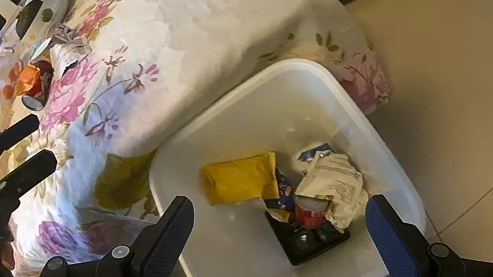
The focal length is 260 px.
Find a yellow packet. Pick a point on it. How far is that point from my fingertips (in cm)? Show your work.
Where the fingertips would meet: at (282, 201), depth ~ 12.9 cm
Yellow packet: at (239, 179), depth ~ 35.6 cm
Forward = object depth - fingertip depth = 35.6 - 12.9 = 22.7 cm
Right of the fingertips ~ -5.9 cm
Down from the fingertips ~ 3.3 cm
Straight-line distance = sqrt(forward**2 + right**2 + down**2) = sqrt(22.7**2 + (-5.9)**2 + 3.3**2) = 23.7 cm
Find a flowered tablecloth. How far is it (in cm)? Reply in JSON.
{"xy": [204, 4], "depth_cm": 24.9}
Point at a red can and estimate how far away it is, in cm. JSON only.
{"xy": [308, 211], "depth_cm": 36.0}
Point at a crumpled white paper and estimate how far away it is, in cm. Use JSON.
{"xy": [335, 177], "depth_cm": 34.2}
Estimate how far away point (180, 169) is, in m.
0.285
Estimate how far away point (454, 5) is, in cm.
49.3
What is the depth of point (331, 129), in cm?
34.0
